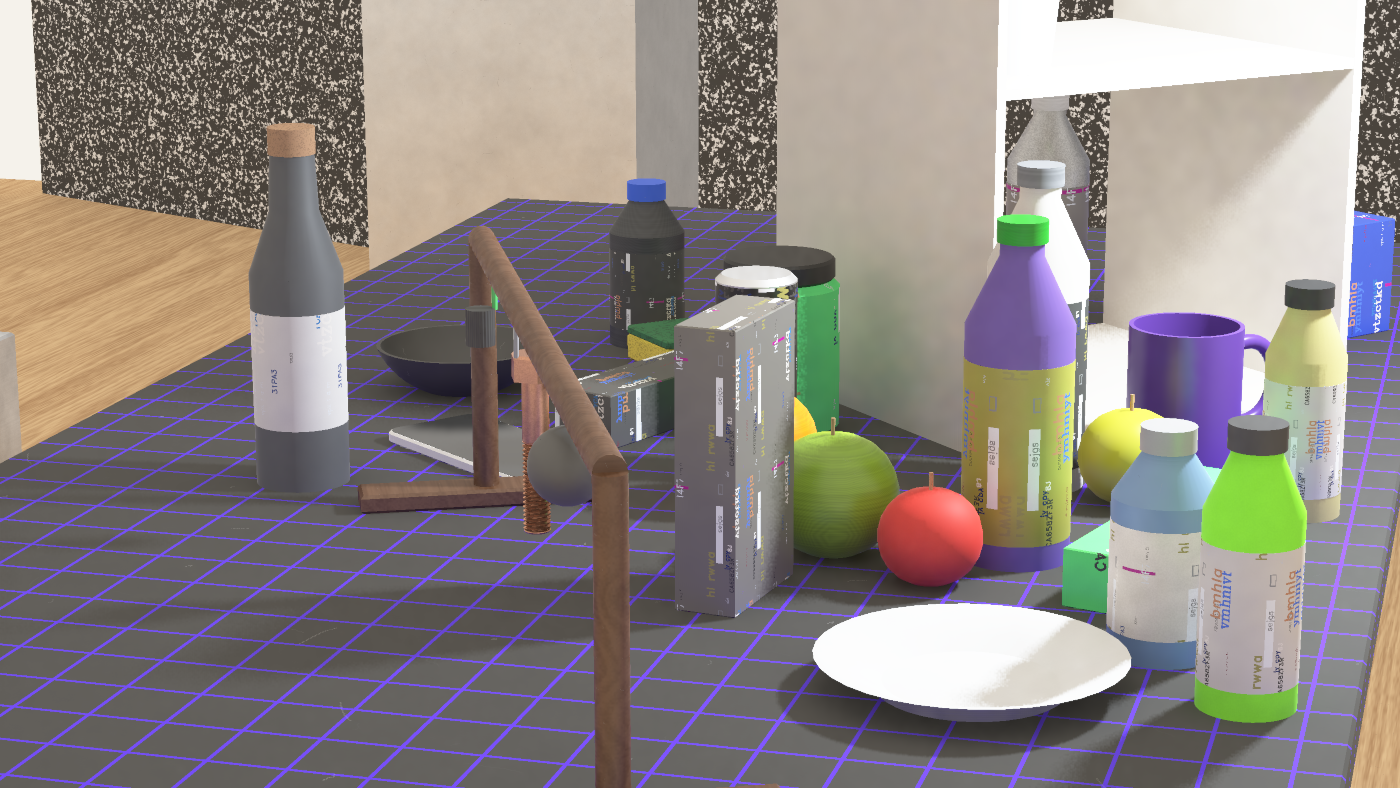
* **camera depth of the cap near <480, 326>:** 1.7 metres.
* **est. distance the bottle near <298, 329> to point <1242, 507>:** 0.7 metres.
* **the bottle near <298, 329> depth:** 1.8 metres.
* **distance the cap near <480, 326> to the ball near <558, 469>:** 0.3 metres.
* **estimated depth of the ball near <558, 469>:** 1.4 metres.
